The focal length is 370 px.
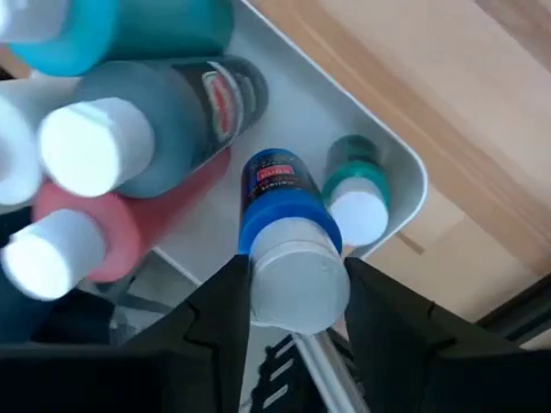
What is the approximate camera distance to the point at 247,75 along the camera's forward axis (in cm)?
21.1

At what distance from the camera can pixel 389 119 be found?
0.803ft

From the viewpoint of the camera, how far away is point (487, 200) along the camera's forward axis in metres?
0.253

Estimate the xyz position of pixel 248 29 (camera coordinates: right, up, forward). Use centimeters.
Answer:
(-1.7, 11.2, 23.5)

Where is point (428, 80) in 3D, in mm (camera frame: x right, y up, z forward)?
(94, 77, 232)

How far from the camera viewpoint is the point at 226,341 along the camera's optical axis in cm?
6.8

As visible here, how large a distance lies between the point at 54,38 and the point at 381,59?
7.18 inches

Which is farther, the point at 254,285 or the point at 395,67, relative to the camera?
the point at 395,67

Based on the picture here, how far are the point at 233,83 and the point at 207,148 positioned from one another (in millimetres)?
53

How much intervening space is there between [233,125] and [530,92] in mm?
181

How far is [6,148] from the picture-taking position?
0.136 meters

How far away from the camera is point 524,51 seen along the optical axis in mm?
217

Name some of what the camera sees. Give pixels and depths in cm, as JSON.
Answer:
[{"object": "white tray", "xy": [398, 172], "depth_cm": 19.2}, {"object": "green bottle", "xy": [356, 188], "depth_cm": 16.8}, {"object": "blue paint bottle", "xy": [285, 207], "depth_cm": 11.2}]

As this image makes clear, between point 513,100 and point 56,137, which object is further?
point 513,100

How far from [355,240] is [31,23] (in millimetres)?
140

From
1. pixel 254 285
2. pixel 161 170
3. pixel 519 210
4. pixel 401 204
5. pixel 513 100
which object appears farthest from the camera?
pixel 519 210

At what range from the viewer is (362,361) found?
0.088 meters

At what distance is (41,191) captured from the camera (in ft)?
0.473
